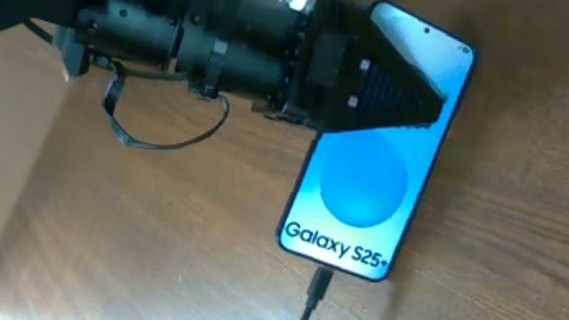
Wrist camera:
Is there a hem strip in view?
no
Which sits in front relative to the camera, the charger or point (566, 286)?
point (566, 286)
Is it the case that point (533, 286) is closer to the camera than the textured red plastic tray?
I don't see any textured red plastic tray in this image.
